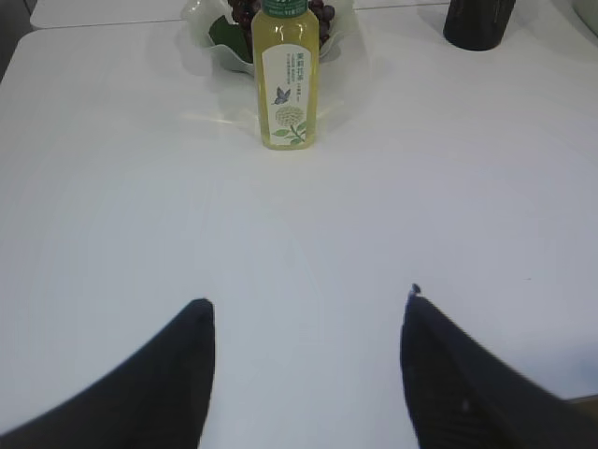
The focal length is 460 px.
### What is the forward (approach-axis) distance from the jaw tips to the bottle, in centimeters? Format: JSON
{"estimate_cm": 34.5}

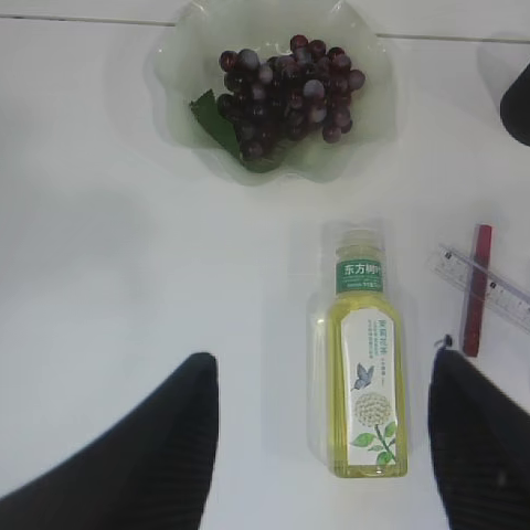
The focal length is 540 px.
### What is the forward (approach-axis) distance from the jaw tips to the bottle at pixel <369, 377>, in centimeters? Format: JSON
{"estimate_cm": 26.0}

